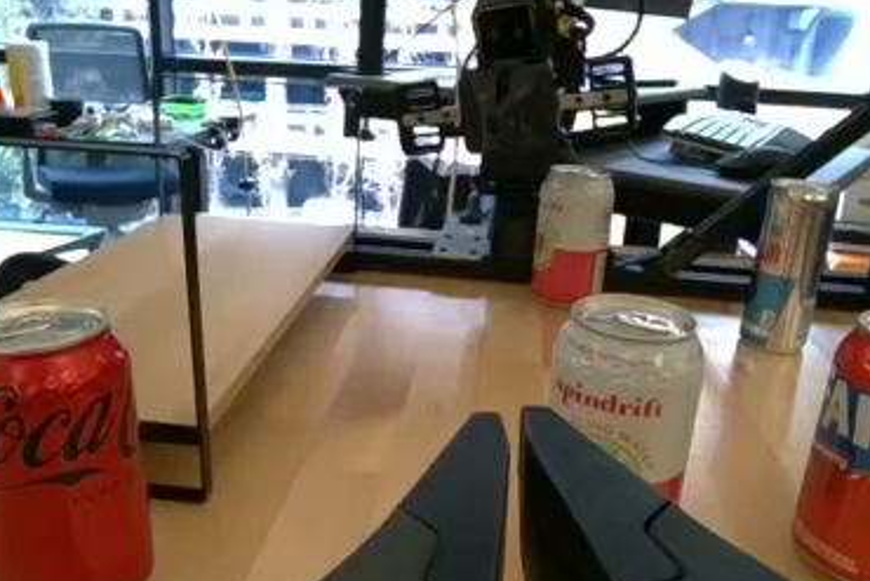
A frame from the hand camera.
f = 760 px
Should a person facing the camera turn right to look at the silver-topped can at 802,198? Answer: no
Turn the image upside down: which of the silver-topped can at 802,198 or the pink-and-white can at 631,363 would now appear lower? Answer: the silver-topped can
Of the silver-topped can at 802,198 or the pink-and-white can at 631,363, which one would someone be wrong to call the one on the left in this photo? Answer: the silver-topped can
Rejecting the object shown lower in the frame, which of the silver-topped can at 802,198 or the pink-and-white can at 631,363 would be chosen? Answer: the silver-topped can
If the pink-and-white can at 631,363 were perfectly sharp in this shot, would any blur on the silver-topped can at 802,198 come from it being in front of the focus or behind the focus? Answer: behind the focus
